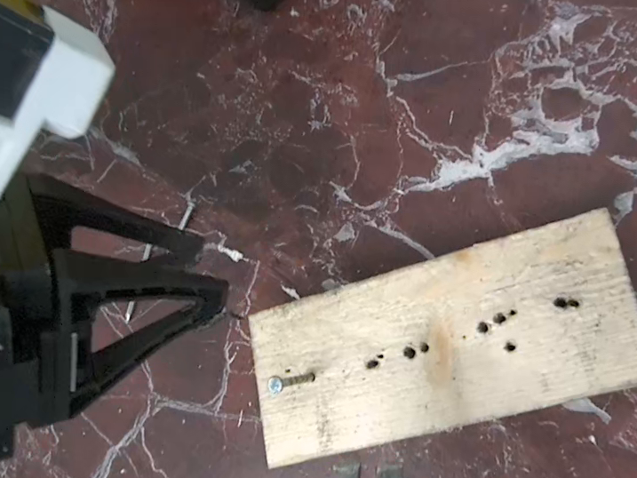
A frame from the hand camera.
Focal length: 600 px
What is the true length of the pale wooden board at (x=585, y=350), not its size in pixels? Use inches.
8 inches.

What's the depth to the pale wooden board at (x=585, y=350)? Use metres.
0.28 metres.

